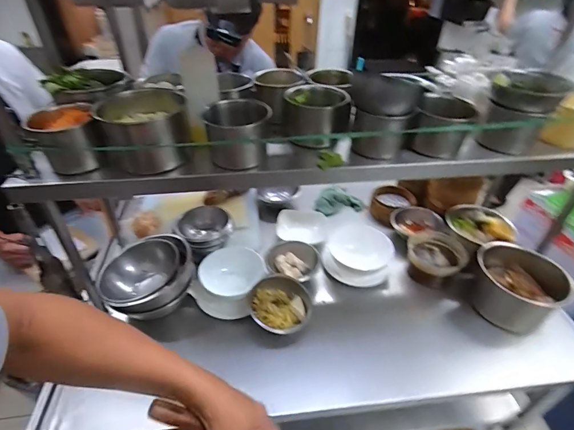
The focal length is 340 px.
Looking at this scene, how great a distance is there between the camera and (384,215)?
3.726 feet

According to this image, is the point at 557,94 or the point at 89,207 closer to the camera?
the point at 557,94

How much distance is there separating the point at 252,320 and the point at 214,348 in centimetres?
10.6

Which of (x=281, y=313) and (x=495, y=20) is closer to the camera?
(x=281, y=313)

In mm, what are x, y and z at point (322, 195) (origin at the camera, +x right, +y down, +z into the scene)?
(120, -64, 1159)

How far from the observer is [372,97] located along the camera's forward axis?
58.6 centimetres

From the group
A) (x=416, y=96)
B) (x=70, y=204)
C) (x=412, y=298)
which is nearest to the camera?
(x=416, y=96)

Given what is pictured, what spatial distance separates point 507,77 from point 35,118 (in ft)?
2.905

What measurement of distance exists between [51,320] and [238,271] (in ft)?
1.761

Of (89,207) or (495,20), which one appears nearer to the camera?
(89,207)

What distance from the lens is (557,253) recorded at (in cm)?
125.6

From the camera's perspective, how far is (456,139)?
658 millimetres

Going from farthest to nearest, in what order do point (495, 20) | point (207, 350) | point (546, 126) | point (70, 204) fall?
1. point (495, 20)
2. point (70, 204)
3. point (207, 350)
4. point (546, 126)

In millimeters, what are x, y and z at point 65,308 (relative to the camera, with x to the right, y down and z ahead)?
(-256, 108, 396)

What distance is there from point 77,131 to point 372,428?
99.0cm

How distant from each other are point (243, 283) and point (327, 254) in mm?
237

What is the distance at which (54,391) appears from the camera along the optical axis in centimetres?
71.6

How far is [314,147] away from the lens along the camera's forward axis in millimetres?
684

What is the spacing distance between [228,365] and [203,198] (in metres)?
0.538

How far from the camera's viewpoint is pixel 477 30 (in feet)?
7.477

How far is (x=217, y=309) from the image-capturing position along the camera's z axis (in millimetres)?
833

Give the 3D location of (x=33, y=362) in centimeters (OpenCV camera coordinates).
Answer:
(-28.3, 16.6, 38.4)

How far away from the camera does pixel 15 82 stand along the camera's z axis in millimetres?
997
